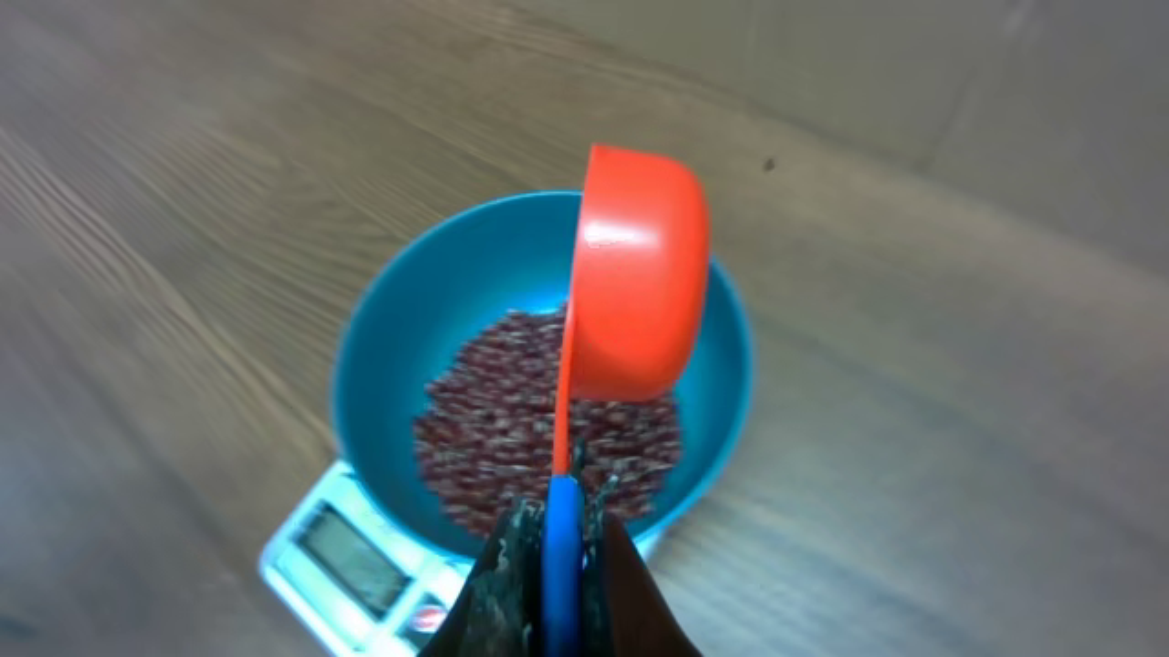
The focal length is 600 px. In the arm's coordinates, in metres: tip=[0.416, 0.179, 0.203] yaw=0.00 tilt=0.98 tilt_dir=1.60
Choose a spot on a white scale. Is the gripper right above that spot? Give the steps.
White scale: at (368, 586)
Going straight down, the gripper lands at: (597, 638)
Error right in the picture: about -0.109 m
Error up in the picture: about 0.020 m
Picture right, in the arm's axes = (cos(yaw), sin(yaw)) = (cos(0.00), sin(0.00)) = (1.000, 0.000)
Picture up, in the arm's axes = (-sin(yaw), cos(yaw)) = (0.000, 1.000)
Move = error right * picture right + error up * picture up = -0.109 * (1.000, 0.000) + 0.020 * (0.000, 1.000) = (-0.109, 0.020) m
New position = tip + move = (0.416, 0.179) + (-0.109, 0.020) = (0.307, 0.199) m
Distance to move = sqrt((-0.109)^2 + 0.020^2) = 0.111 m
Lined up (within 0.02 m)? 0.111 >= 0.02, so no
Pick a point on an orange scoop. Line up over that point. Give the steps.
Orange scoop: at (643, 227)
Going straight down, the gripper lands at: (597, 638)
Error right in the picture: about 0.013 m
Error up in the picture: about 0.062 m
Picture right, in the arm's axes = (cos(yaw), sin(yaw)) = (cos(0.00), sin(0.00)) = (1.000, 0.000)
Picture up, in the arm's axes = (-sin(yaw), cos(yaw)) = (0.000, 1.000)
Move = error right * picture right + error up * picture up = 0.013 * (1.000, 0.000) + 0.062 * (0.000, 1.000) = (0.013, 0.062) m
New position = tip + move = (0.416, 0.179) + (0.013, 0.062) = (0.429, 0.241) m
Distance to move = sqrt(0.013^2 + 0.062^2) = 0.063 m
Already lined up (within 0.02 m)? 0.063 >= 0.02, so no
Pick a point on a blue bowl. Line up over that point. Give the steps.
Blue bowl: at (484, 265)
Going straight down, the gripper lands at: (597, 638)
Error right in the picture: about -0.055 m
Error up in the picture: about 0.164 m
Picture right, in the arm's axes = (cos(yaw), sin(yaw)) = (cos(0.00), sin(0.00)) = (1.000, 0.000)
Picture up, in the arm's axes = (-sin(yaw), cos(yaw)) = (0.000, 1.000)
Move = error right * picture right + error up * picture up = -0.055 * (1.000, 0.000) + 0.164 * (0.000, 1.000) = (-0.055, 0.164) m
New position = tip + move = (0.416, 0.179) + (-0.055, 0.164) = (0.361, 0.343) m
Distance to move = sqrt((-0.055)^2 + 0.164^2) = 0.173 m
Already lined up (within 0.02 m)? 0.173 >= 0.02, so no
